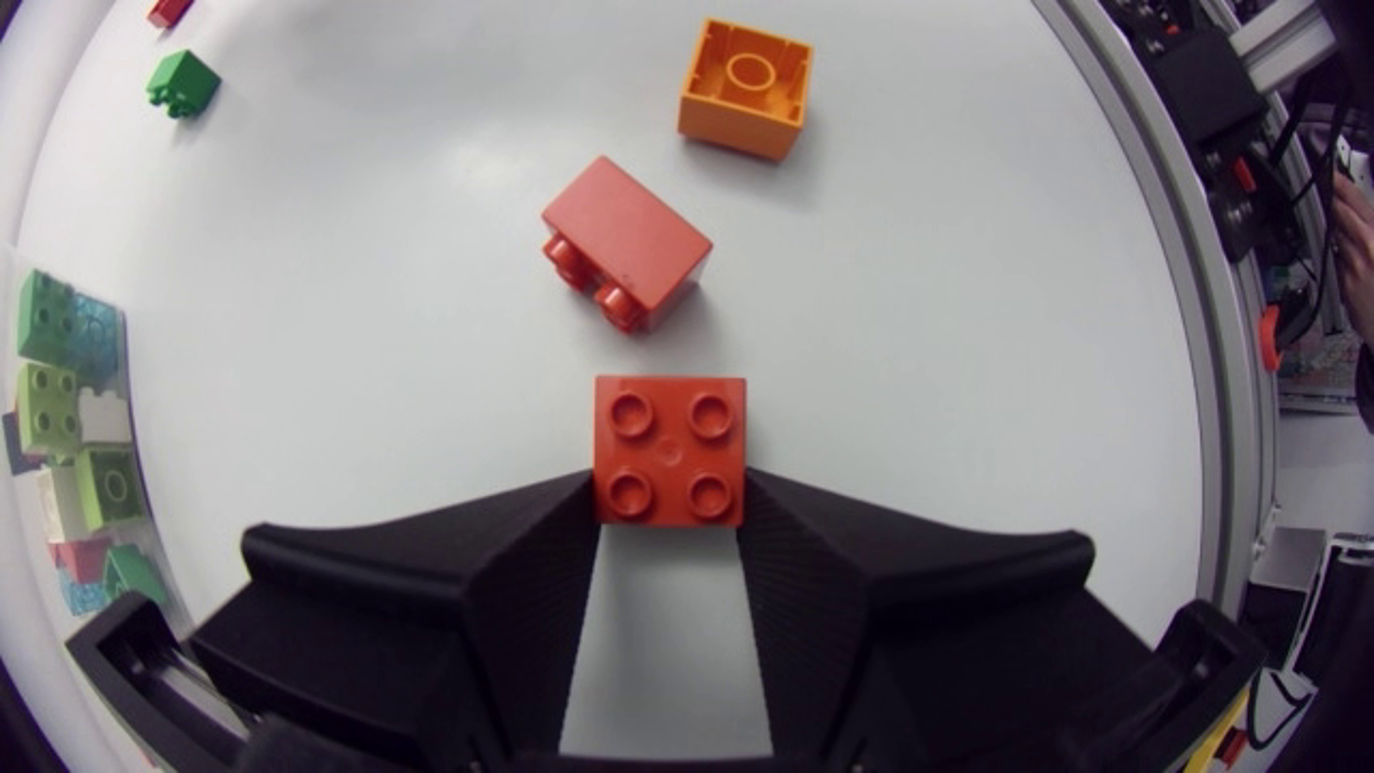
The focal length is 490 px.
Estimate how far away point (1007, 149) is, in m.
0.139
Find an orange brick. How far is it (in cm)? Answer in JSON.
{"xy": [748, 86], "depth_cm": 11.3}
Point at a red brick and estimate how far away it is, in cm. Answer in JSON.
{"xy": [670, 449], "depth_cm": 10.0}
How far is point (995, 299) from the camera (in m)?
0.131
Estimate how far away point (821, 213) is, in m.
0.131
